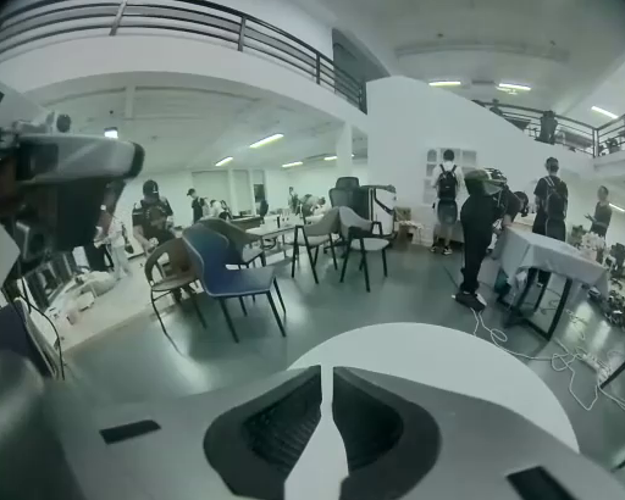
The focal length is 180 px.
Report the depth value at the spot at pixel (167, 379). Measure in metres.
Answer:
0.89 metres
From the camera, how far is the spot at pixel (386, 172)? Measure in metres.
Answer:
4.21 metres
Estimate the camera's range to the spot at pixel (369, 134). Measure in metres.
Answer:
4.31 metres
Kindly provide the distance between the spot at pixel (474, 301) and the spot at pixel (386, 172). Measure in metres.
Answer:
3.66 metres
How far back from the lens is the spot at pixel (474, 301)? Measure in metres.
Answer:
1.45 metres
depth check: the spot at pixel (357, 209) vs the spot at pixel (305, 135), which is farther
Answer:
the spot at pixel (305, 135)
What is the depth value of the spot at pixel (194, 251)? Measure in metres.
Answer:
0.98 metres
